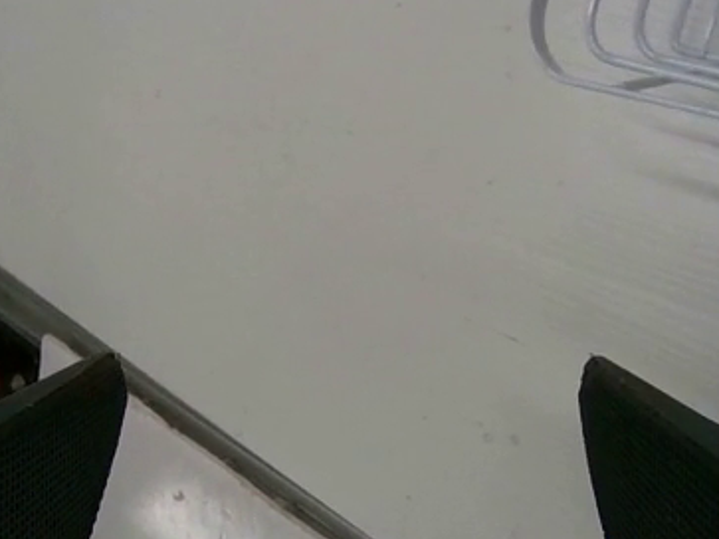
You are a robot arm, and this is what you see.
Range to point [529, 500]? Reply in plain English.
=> It's about 15.4 in away.
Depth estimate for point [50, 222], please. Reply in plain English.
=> Approximately 25.3 in.
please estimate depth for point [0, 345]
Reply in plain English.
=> Somewhere near 27.9 in.
